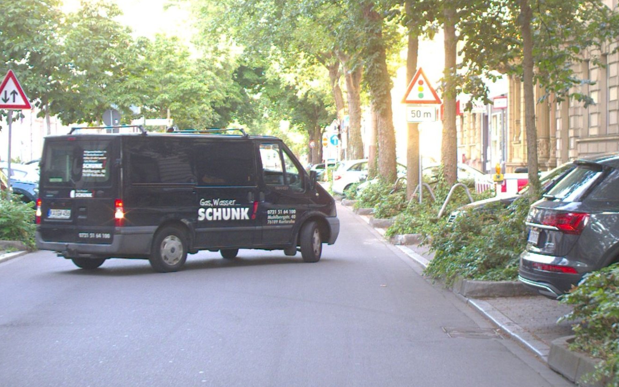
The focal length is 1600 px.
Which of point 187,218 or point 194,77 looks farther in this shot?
point 194,77

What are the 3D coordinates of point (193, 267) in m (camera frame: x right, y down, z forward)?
(-1.64, 1.04, 22.42)

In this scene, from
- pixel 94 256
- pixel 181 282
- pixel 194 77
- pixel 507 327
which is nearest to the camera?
pixel 507 327

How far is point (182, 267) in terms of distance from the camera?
22.3 meters

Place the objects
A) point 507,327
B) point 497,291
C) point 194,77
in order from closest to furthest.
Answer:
point 507,327 < point 497,291 < point 194,77

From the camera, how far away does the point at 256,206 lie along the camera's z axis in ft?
77.4

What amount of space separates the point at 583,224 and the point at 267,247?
10427mm

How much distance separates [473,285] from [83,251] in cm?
623

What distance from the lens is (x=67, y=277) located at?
2189 cm

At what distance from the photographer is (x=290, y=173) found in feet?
80.6

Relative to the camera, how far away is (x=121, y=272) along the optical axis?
22738mm

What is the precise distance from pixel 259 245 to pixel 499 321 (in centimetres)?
793

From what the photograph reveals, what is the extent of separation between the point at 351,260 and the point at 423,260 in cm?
115

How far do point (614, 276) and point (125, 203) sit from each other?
453 inches

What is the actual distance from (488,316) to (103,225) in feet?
24.1

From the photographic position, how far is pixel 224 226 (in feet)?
75.1

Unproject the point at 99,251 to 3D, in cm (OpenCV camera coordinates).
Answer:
(-292, 79, 2214)

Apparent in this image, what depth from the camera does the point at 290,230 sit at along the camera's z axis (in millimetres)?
23840

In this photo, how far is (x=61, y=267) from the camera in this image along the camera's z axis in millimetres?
23894

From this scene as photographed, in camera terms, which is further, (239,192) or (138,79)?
(138,79)

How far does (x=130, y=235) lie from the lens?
21713mm

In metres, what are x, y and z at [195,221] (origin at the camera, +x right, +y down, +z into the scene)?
(-1.62, 0.39, 22.61)
